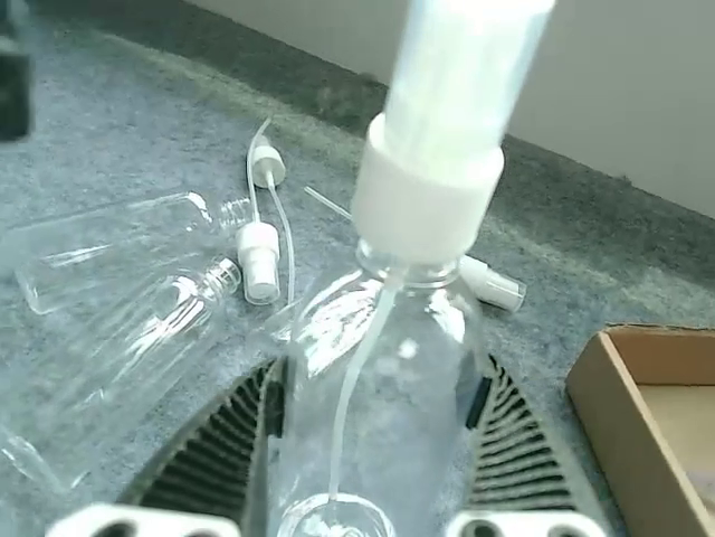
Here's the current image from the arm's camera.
**Question:** Please determine how far apart point (303, 247) and the bottle at (380, 380) are. I need it in inches.
**Answer:** approx. 8.4 inches

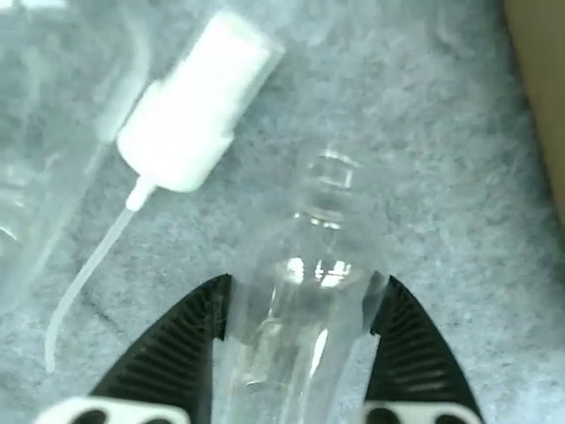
**Question:** Please determine how far apart point (149, 340) and the uncapped bottle at (322, 239) are. I need it in inches.
**Answer:** approx. 2.2 inches

